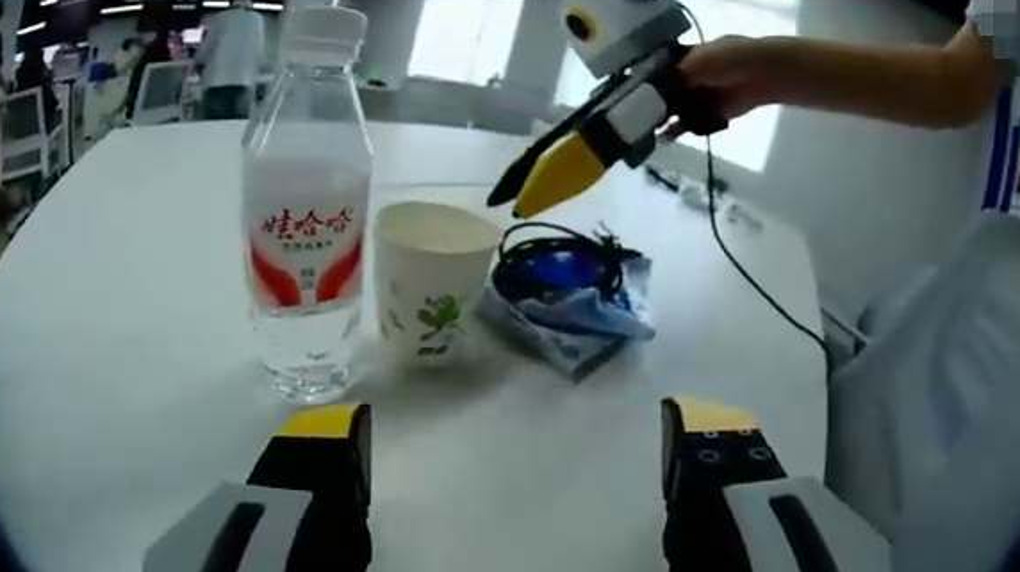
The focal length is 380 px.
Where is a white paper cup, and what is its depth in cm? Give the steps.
Position in the image: (441, 232)
Edge pixels: (400, 359), (445, 205)
Span in pixels = √((445 - 400)² + (359 - 205)²) = 160 px
Physical span ≈ 9.0 cm
Distance = focal length × physical span / span in pixels = 380 × 9.0 / 160 = 21.4 cm
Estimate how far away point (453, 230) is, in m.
0.216
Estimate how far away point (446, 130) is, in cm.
110.2
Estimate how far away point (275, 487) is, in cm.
5.5
